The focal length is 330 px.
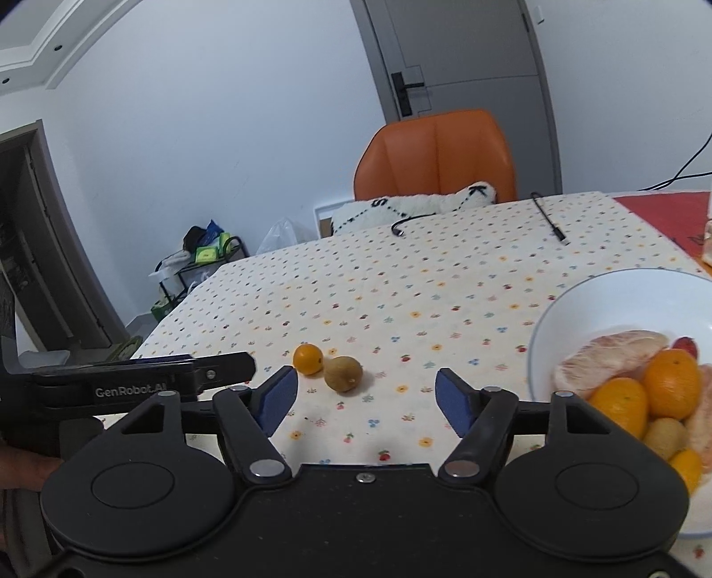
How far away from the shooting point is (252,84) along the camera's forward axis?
1.443 meters

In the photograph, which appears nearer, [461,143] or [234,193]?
[461,143]

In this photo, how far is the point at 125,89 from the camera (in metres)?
1.418

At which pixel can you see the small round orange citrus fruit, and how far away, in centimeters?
(308, 359), 25.4 centimeters

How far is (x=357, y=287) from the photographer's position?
373mm

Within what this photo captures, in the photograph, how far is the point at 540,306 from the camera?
0.257 metres

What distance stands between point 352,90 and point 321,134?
28.3cm

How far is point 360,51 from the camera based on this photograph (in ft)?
4.353

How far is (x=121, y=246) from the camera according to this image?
79.61 inches

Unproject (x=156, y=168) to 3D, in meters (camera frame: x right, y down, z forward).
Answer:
(-1.336, -0.796, 1.707)

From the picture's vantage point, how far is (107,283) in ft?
7.273

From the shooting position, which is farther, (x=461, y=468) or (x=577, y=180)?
(x=577, y=180)

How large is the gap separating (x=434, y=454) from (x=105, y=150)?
2617 mm

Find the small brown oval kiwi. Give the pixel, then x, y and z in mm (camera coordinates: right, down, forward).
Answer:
(343,374), at (-16, 56, 227)

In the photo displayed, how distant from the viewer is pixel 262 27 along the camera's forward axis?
126.5 cm

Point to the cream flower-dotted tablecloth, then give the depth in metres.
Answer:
(445, 284), 0.326 metres

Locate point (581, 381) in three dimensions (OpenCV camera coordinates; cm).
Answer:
(11.0, 4.5, 13.9)

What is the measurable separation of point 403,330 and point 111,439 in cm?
24.7

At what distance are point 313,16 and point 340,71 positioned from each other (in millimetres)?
365

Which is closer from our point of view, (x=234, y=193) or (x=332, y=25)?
(x=332, y=25)
